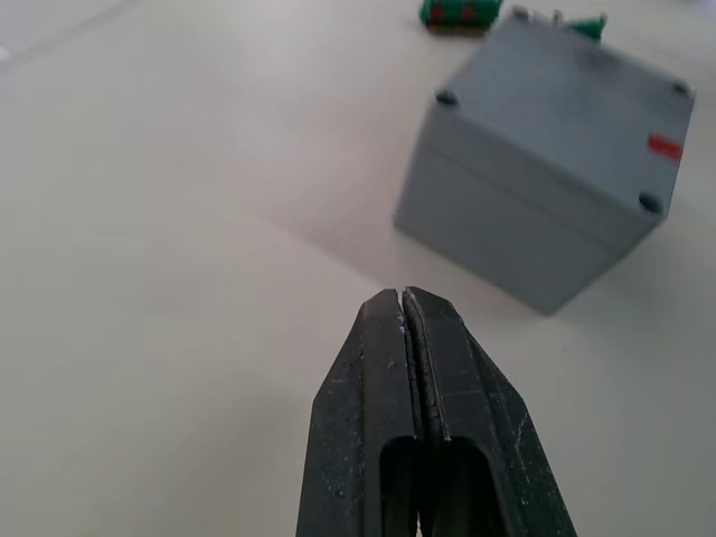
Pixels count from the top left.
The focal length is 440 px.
The real-world distance between the spot at pixel (509, 152) and the spot at pixel (410, 179) is approximately 3.8 centimeters.
Of the pair the spot at pixel (401, 220) and the spot at pixel (509, 152), the one farther out is the spot at pixel (401, 220).
From where the picture was taken, the spot at pixel (564, 234) is about 14.5 centimeters away.
From where the picture was taken, the spot at pixel (434, 402) is about 6.1 centimeters away.
Seen from the camera, the spot at pixel (526, 205) lies at a depth of 14.5 centimeters.
The spot at pixel (556, 330) has a depth from the camera of 16.7 centimeters.
From the viewpoint of this photo, the spot at pixel (410, 179) is 16.1 centimeters away.
